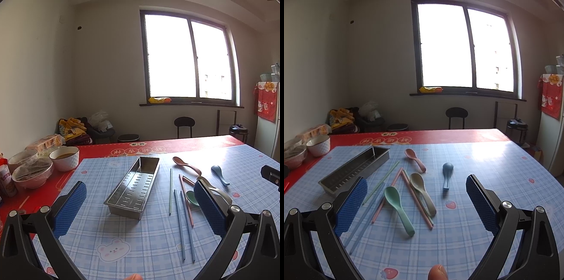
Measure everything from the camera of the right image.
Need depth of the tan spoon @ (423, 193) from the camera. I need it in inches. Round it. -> approximately 12 inches
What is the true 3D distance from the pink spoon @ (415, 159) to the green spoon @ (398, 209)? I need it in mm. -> approximately 217 millimeters
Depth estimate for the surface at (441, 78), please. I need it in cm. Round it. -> approximately 148 centimeters
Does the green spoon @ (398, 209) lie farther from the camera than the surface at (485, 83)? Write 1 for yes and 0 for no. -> 0
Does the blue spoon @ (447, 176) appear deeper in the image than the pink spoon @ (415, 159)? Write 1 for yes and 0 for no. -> 0
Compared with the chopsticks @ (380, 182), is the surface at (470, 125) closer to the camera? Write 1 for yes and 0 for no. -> 0
